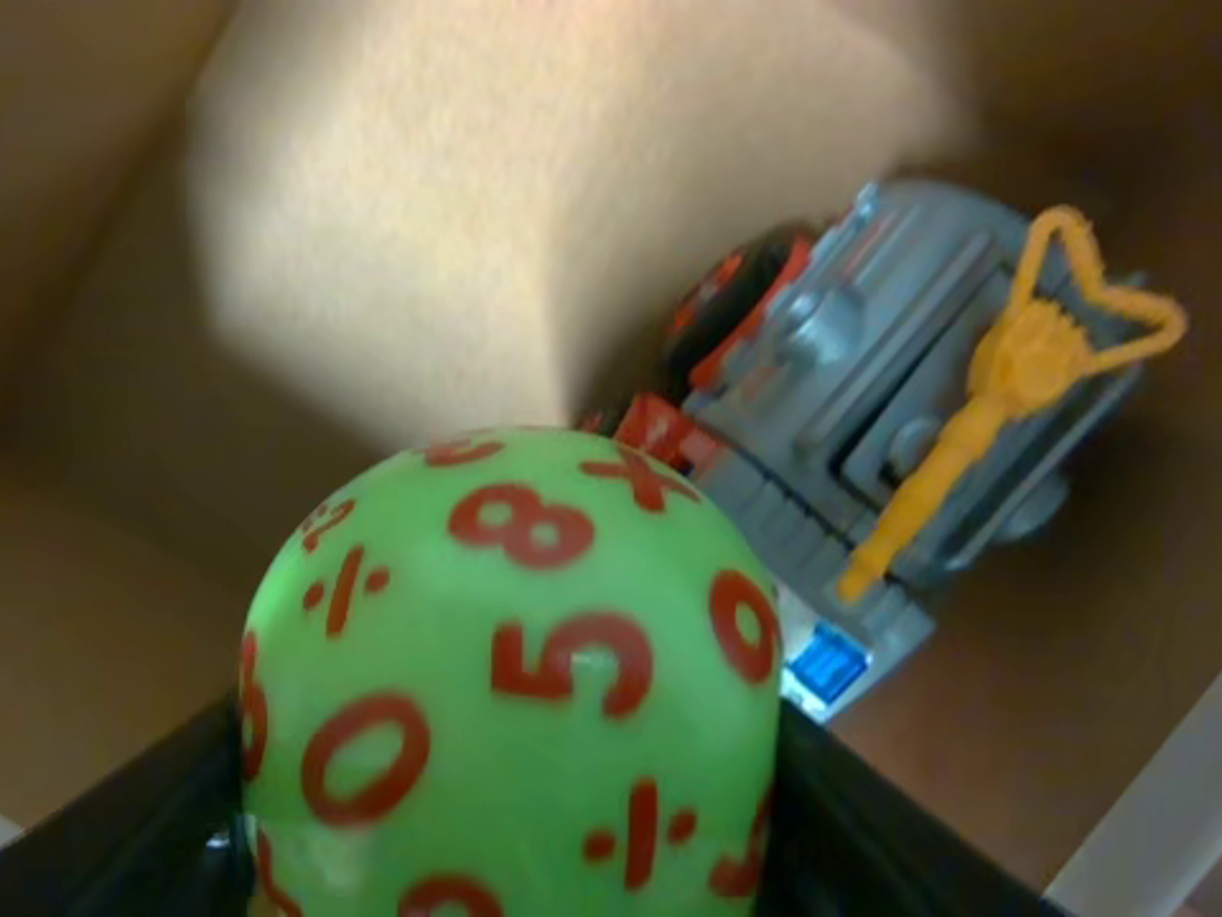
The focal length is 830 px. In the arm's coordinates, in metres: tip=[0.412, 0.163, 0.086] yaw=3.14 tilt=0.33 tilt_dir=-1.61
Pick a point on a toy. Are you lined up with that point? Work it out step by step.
Toy: pixel (515, 640)
Spot straight below the gripper: (502, 758)
Gap right in the image ≈ 0.001 m
Gap up in the image ≈ 0.022 m
Image right, in the arm's axes = (cos(yaw), sin(yaw)) = (cos(3.14), sin(3.14)) = (-1.000, 0.002)
Image up, in the arm's axes = (-sin(yaw), cos(yaw)) = (-0.002, -1.000)
Move = gap right × image right + gap up × image up = 0.001 × (-1.000, 0.002) + 0.022 × (-0.002, -1.000) = (-0.001, -0.022) m
New position = tip + move = (0.412, 0.163) + (-0.001, -0.022) = (0.411, 0.141) m
Length of the move = √((-0.001)² + (-0.022)²) = 0.022 m
Lined up (within 0.02 m)? 0.022 ≥ 0.02, so no
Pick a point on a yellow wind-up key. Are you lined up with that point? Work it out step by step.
Yellow wind-up key: pixel (1034, 357)
Spot straight below the gripper: (502, 758)
Gap right in the image ≈ 0.068 m
Gap up in the image ≈ 0.047 m
Image right, in the arm's axes = (cos(yaw), sin(yaw)) = (cos(3.14), sin(3.14)) = (-1.000, 0.002)
Image up, in the arm's axes = (-sin(yaw), cos(yaw)) = (-0.002, -1.000)
Move = gap right × image right + gap up × image up = 0.068 × (-1.000, 0.002) + 0.047 × (-0.002, -1.000) = (-0.068, -0.047) m
New position = tip + move = (0.412, 0.163) + (-0.068, -0.047) = (0.344, 0.116) m
Length of the move = √((-0.068)² + (-0.047)²) = 0.083 m
Lined up (within 0.02 m)? 0.083 ≥ 0.02, so no
